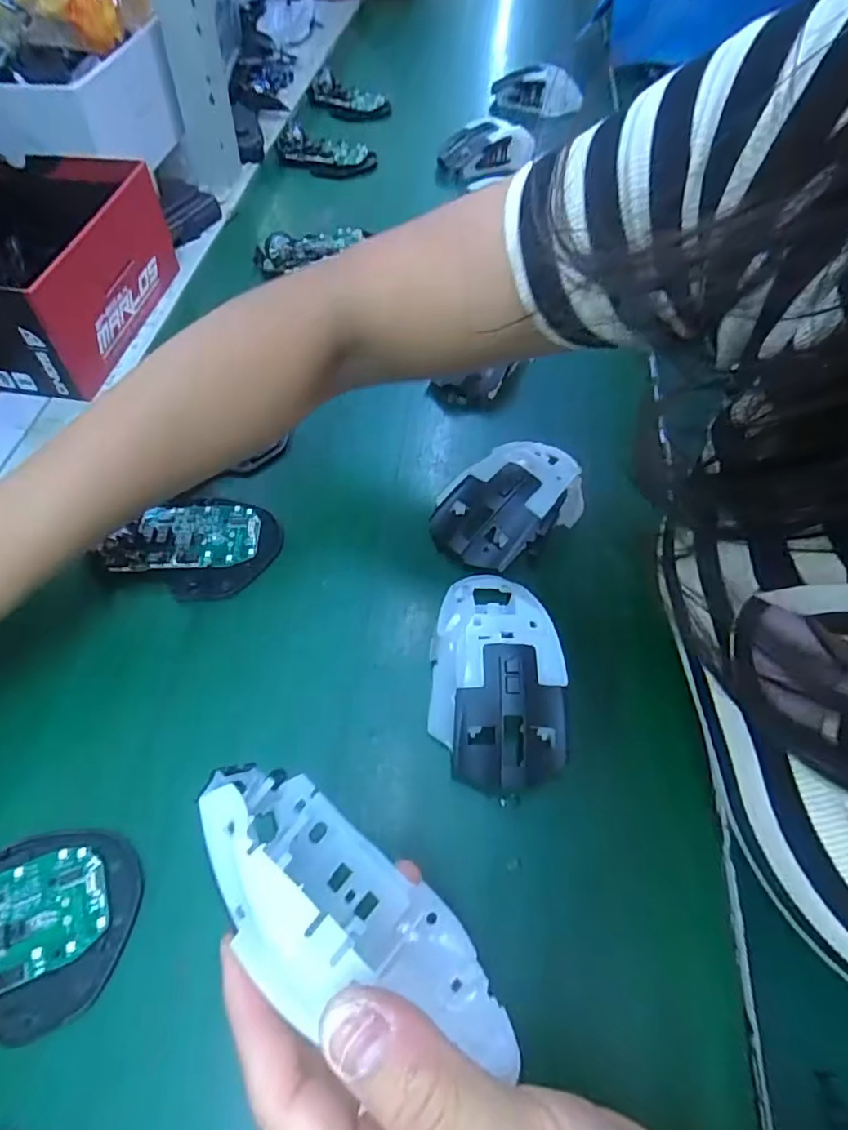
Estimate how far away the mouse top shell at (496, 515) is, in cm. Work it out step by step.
Opposite edges: (438, 550), (575, 459)
True size ≈ 10.3 cm
Size in the image = √((575 - 438)² + (550 - 459)²) = 164 px
Focal length ≈ 570 px
Depth = focal length · true size / size in the image = 570 · 10.3 / 164 = 35.8 cm
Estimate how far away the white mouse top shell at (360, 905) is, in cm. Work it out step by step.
Opposite edges: (211, 775), (516, 1082)
True size ≈ 13.1 cm
Size in the image = √((516 - 211)² + (1082 - 775)²) = 433 px
Depth = focal length · true size / size in the image = 570 · 13.1 / 433 = 17.2 cm
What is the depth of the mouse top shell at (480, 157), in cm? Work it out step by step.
Opposite edges: (437, 173), (535, 140)
True size ≈ 11.1 cm
Size in the image = √((535 - 437)² + (173 - 140)²) = 103 px
Depth = focal length · true size / size in the image = 570 · 11.1 / 103 = 61.4 cm
